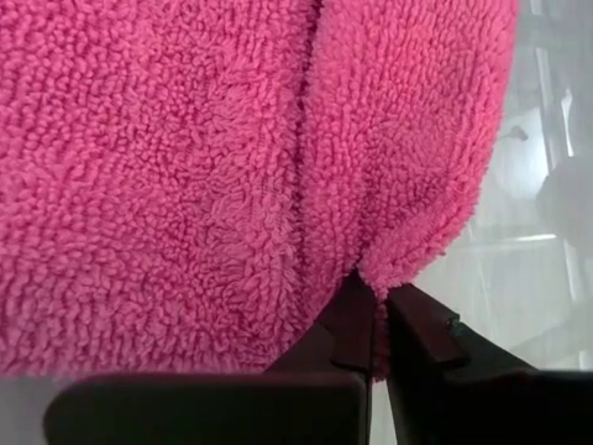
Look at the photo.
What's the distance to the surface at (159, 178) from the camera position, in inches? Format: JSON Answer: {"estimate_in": 4.3}
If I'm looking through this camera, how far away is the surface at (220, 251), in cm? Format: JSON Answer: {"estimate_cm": 11.0}
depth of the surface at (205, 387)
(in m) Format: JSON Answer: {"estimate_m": 0.035}
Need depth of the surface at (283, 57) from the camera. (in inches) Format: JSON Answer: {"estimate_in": 4.6}
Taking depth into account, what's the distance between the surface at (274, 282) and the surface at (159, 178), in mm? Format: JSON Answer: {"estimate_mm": 41}
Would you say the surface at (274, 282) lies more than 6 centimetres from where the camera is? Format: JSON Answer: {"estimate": true}
